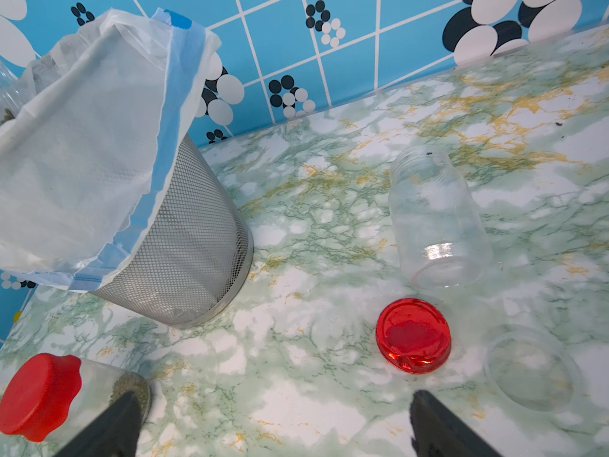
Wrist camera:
1. With the camera's rightward direction counted as positive, is the sideways correction the gripper needs to line up with the red lid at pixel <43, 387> positive or negative?
Negative
2. To push the red lid out of the shot without it ever being centred, should the camera turn right or left?
Right
3. Would shoving the white bag at pixel <46, 207> leftward bring it closer to the middle of the picture?
No
